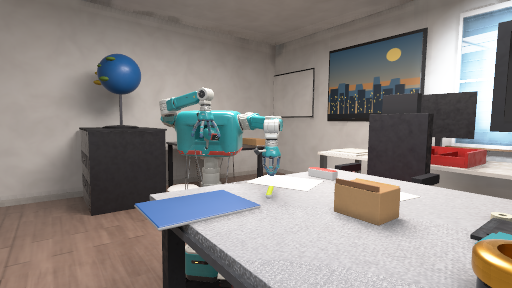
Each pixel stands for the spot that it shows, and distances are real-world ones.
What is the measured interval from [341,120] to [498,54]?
3.550 metres

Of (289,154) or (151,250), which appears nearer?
(151,250)

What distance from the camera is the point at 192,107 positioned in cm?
478.2

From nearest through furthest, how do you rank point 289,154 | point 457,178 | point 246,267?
point 246,267
point 457,178
point 289,154

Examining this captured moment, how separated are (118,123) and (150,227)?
79.72 inches

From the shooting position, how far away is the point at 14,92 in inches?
132.71

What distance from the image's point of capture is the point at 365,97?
415.7 cm

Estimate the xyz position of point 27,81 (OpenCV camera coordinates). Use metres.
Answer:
(-2.880, -0.788, 3.437)

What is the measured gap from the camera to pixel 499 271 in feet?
1.514

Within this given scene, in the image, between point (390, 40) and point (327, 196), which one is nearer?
point (327, 196)

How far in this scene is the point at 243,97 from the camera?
5409 mm

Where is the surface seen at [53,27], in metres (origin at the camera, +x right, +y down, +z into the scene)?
(-2.639, -1.518, 3.553)

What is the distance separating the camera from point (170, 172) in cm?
439.2

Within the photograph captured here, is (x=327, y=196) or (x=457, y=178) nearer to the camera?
(x=327, y=196)

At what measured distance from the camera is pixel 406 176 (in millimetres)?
2027

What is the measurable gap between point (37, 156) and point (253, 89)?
3.658 metres

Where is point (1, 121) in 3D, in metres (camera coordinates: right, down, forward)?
(-3.098, -0.274, 3.319)

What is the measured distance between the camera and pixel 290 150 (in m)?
5.575

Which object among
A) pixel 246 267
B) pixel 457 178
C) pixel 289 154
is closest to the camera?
pixel 246 267

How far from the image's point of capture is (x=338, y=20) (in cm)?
434.0

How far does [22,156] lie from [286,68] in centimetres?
449.7

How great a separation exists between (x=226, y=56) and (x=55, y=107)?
9.289ft

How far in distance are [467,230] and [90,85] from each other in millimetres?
4372
